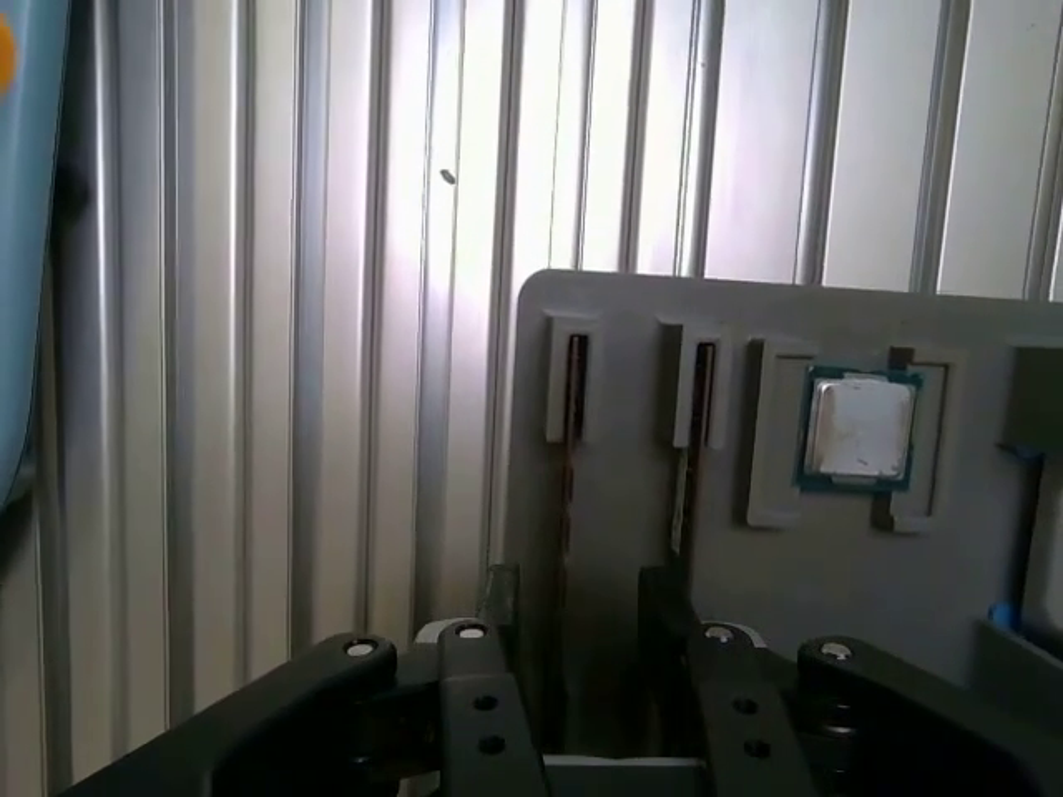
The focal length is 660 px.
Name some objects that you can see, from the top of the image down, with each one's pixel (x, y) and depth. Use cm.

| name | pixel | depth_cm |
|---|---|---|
| light blue plastic object | [30, 107] | 16.5 |
| gray plastic tray | [911, 575] | 21.5 |

